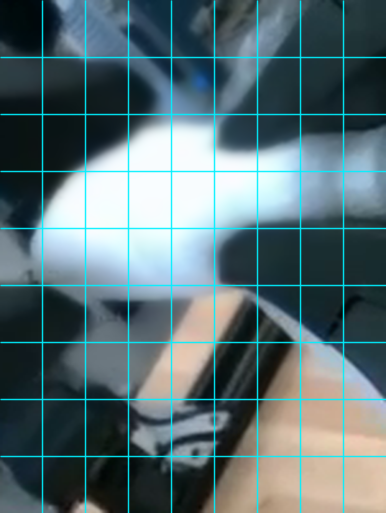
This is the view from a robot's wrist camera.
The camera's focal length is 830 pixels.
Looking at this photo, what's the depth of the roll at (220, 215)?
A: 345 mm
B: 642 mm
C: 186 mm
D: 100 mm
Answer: D
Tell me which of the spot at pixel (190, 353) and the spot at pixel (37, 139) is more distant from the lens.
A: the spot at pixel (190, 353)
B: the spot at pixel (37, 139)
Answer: A
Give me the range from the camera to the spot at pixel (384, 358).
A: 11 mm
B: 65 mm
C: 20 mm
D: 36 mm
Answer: B
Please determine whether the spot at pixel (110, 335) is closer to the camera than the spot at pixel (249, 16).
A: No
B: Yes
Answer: A
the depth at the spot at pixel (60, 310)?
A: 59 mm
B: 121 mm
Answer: B
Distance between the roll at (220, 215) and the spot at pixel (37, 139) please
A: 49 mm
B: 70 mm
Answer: B
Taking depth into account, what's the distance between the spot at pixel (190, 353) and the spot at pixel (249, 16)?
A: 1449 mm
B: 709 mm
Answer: A
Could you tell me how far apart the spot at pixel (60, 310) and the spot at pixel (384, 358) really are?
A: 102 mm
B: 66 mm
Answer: B
